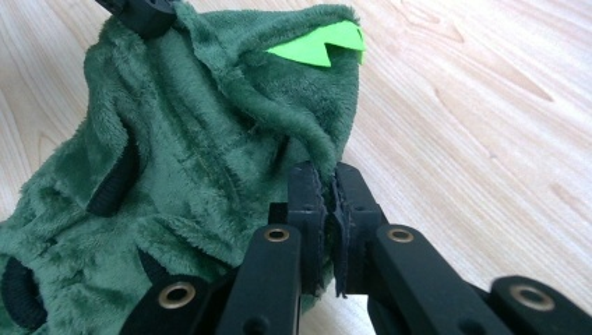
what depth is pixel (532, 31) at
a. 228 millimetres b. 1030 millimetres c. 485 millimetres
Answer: a
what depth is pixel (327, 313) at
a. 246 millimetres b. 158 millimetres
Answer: b
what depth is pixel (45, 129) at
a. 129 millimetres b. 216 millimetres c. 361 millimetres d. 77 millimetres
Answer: b
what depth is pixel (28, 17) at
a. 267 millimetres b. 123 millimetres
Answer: a
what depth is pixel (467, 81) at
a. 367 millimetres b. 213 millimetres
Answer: b
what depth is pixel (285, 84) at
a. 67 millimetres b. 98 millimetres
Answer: b
